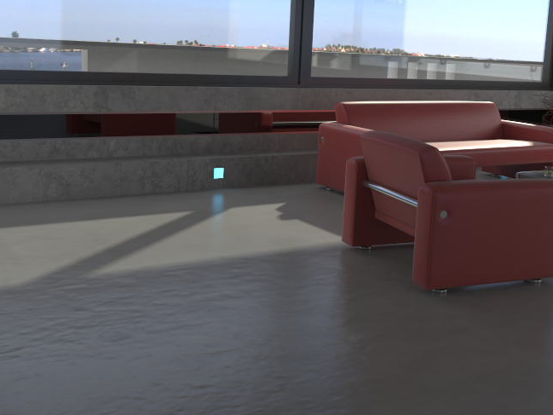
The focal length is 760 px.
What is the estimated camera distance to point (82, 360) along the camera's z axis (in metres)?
3.50

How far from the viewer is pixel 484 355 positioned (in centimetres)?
368

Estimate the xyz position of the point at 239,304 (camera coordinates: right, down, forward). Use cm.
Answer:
(-20, 54, 427)

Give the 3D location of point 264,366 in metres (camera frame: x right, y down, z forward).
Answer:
(-0.05, 0.72, 3.49)

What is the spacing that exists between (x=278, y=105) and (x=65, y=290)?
13.4 feet

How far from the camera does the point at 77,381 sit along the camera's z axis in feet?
10.8

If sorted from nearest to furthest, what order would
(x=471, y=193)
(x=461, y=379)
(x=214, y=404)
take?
(x=214, y=404) < (x=461, y=379) < (x=471, y=193)

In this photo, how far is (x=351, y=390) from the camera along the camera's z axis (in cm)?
328

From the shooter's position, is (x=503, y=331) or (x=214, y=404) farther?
(x=503, y=331)

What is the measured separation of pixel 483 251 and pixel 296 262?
4.09 ft

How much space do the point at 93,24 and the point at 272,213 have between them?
7.98 ft

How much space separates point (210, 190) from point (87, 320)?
3.47 meters

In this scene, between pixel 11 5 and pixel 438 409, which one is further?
pixel 11 5

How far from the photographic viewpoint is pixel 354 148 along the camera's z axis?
708 cm

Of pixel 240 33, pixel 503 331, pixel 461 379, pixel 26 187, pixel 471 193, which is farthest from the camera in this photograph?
pixel 240 33

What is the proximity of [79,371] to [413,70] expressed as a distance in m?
6.63

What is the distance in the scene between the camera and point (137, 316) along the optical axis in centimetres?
405

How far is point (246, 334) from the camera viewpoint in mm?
3853

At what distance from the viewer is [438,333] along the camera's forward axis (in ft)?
12.9

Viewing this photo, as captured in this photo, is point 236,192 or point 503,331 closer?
point 503,331

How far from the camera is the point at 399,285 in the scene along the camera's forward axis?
471 centimetres

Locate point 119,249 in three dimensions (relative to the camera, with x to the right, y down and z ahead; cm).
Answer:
(-107, 28, 526)

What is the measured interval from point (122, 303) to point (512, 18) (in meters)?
7.45
